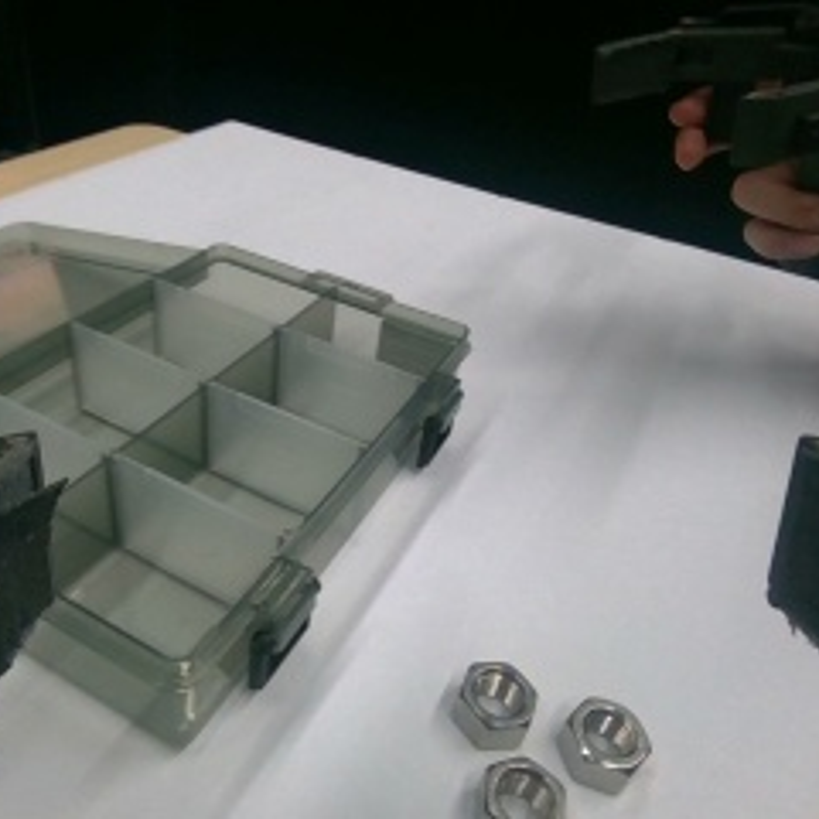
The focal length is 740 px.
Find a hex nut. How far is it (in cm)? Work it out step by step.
Pixel: (516, 783)
Edges: (482, 788), (561, 788)
Span in the image = 561 - 482 = 79 px
True span ≈ 2.1 cm
Distance = focal length · true span / span in the image = 740 · 2.1 / 79 = 19.7 cm
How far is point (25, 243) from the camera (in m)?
0.40
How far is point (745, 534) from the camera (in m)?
0.29
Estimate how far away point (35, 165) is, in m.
0.56
